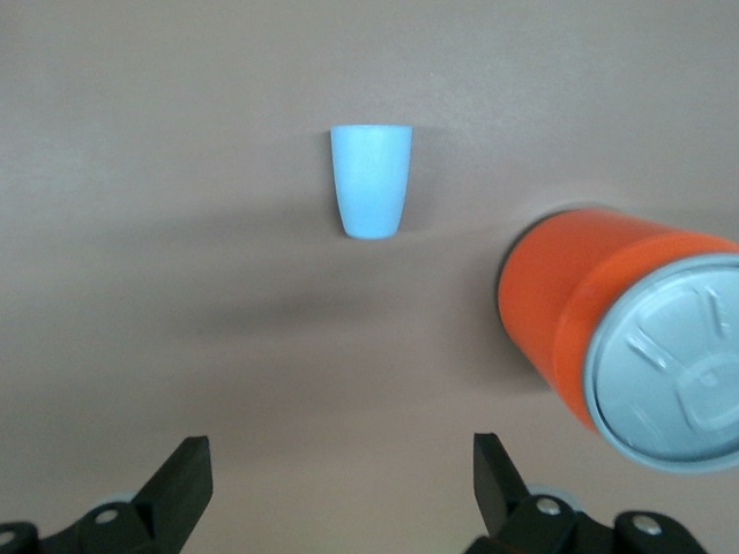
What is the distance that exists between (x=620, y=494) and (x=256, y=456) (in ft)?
1.56

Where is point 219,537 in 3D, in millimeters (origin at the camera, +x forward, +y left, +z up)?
(604, 208, -353)

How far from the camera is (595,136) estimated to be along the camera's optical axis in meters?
0.46

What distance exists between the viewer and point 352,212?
42.9cm

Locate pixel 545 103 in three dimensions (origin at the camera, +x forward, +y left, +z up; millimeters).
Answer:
(451, -176, 178)

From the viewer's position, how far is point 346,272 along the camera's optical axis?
1.646 ft

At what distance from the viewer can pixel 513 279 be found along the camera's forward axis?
0.45 m

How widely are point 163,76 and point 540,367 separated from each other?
18.14 inches

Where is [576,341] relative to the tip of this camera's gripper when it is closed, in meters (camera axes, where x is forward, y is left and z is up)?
(0.155, -0.158, 0.015)

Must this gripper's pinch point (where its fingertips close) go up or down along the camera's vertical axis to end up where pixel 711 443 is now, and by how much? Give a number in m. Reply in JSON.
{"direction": "down", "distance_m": 0.062}

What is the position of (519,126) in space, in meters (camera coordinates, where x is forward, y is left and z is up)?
(0.457, -0.151, 0.157)

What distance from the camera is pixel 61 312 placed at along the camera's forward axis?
0.52 metres

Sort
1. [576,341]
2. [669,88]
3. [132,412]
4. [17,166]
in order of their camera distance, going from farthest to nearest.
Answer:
[132,412]
[17,166]
[669,88]
[576,341]

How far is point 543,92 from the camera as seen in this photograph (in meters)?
0.45

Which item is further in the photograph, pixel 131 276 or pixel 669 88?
pixel 131 276

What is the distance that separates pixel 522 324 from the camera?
0.41 meters

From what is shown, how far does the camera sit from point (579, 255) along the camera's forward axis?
14.24 inches

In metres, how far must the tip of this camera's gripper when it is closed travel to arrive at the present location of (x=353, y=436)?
0.42

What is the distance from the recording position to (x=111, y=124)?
18.18 inches

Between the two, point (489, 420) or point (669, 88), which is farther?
point (489, 420)

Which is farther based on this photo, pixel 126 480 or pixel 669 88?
pixel 126 480

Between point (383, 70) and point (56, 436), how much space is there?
0.60 meters

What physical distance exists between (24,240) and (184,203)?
0.626 ft

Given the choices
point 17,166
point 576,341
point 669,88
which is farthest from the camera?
point 17,166

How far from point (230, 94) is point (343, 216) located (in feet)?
0.56

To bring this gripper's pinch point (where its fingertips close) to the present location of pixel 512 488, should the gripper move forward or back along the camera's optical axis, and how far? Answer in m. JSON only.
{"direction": "back", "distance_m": 0.049}

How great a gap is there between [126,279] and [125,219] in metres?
0.07
